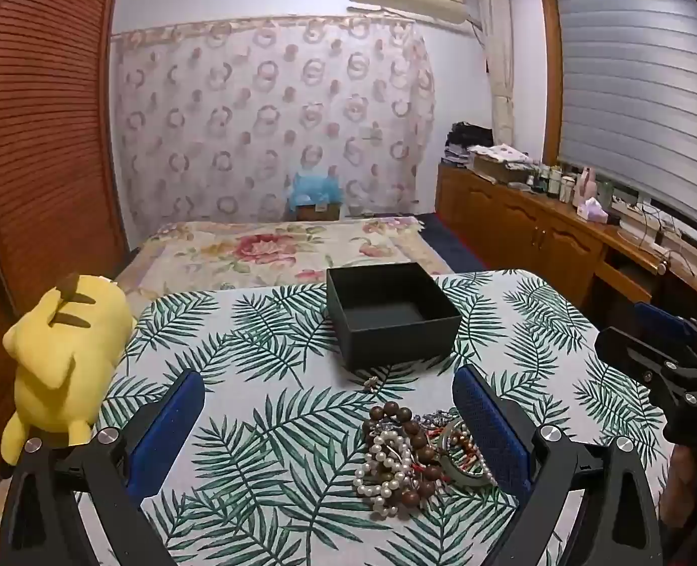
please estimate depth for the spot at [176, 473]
about 0.20 m
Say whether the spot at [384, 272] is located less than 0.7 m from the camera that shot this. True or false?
true
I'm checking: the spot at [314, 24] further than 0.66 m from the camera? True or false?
true
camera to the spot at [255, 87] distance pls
about 1.71 m
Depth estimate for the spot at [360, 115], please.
about 1.97 m
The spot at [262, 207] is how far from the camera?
about 2.12 m
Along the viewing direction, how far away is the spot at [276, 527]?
about 0.17 m
